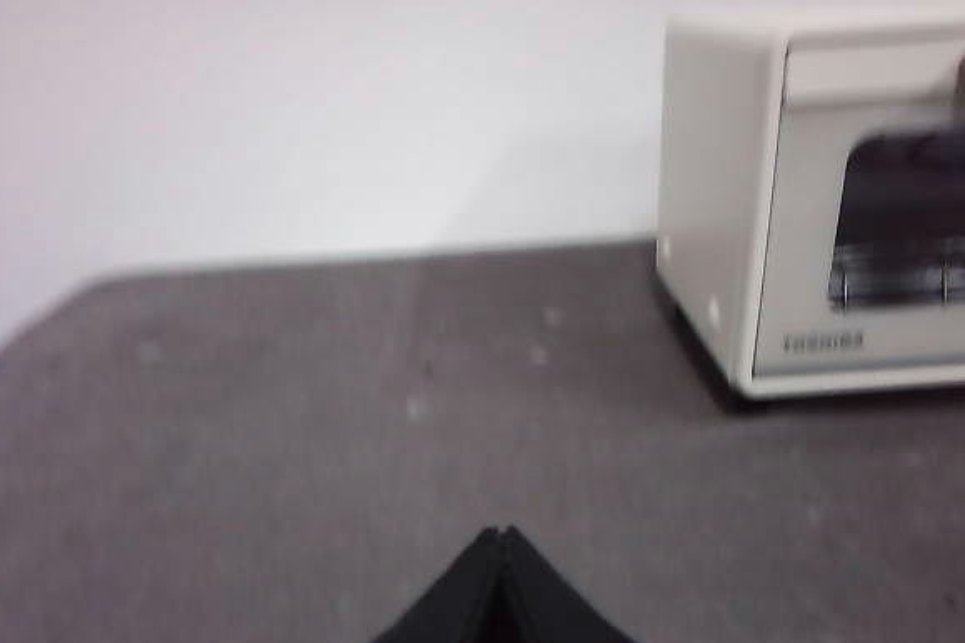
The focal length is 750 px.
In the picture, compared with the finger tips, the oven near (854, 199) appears higher.
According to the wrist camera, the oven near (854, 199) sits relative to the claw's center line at 0.036 metres up.
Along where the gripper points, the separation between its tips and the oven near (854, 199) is 0.256 metres.
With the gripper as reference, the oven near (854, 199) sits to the right.
